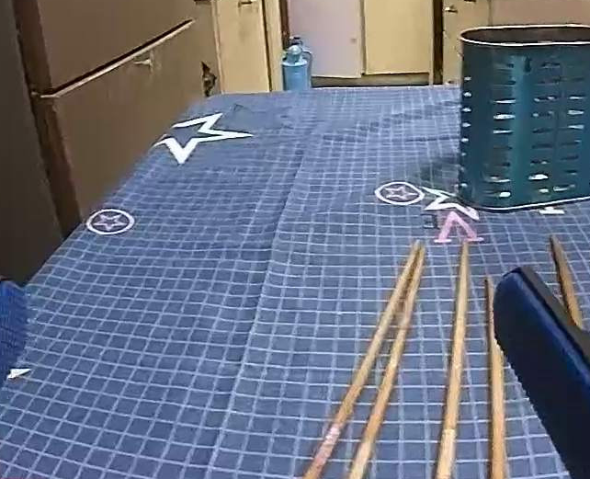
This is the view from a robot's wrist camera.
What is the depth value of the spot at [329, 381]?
12.3 in
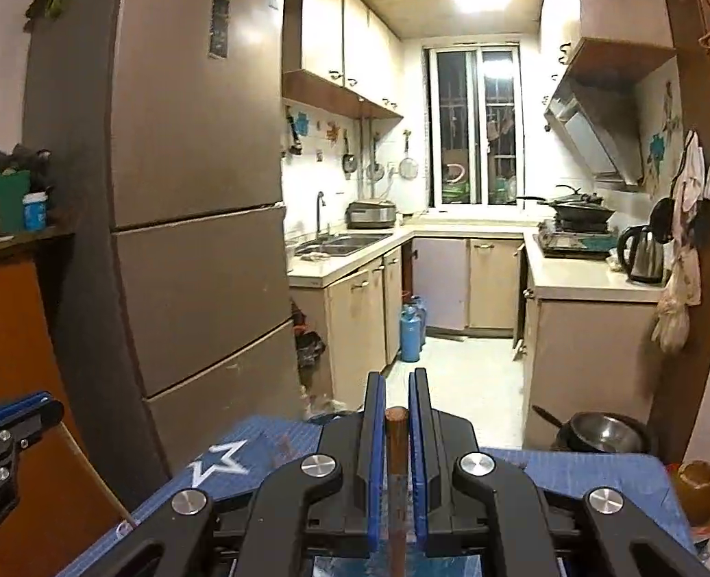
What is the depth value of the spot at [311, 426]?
30.5 in
